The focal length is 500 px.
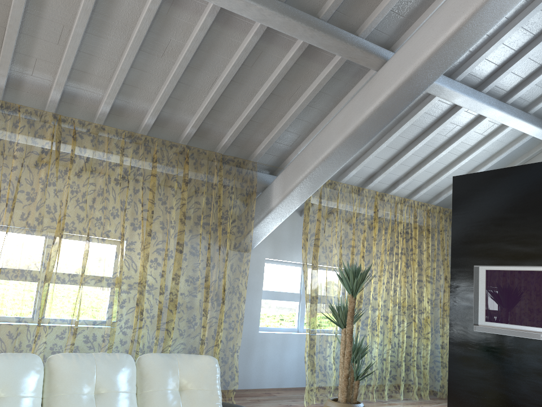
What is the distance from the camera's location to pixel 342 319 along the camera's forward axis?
469 cm

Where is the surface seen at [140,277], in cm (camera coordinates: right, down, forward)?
(-351, 199, 1344)

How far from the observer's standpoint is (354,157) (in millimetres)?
5955

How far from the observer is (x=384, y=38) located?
446cm

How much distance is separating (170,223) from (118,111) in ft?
19.3

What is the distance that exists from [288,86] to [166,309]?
249 inches

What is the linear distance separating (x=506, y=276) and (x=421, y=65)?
2.19 m

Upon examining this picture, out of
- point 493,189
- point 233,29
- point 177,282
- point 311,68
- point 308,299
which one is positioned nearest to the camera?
point 233,29

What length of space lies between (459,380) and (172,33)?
425 cm

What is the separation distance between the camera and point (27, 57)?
4.01m

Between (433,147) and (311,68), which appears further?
(433,147)

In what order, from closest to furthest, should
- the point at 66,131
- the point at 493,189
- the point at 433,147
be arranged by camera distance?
the point at 493,189
the point at 433,147
the point at 66,131

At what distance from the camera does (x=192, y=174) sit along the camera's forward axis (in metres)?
10.6

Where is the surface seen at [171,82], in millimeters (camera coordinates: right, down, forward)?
(-878, -1062, 4402)

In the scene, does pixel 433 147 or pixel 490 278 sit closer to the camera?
pixel 490 278

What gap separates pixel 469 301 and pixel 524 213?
3.37ft

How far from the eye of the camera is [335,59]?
453 centimetres

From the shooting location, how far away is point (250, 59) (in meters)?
4.41

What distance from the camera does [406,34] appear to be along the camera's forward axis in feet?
14.5

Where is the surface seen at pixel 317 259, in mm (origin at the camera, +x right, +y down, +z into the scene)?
(1525, 1844, 16626)

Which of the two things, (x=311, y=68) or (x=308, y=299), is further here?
(x=308, y=299)

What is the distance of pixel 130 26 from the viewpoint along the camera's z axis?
3927mm

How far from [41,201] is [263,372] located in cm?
577
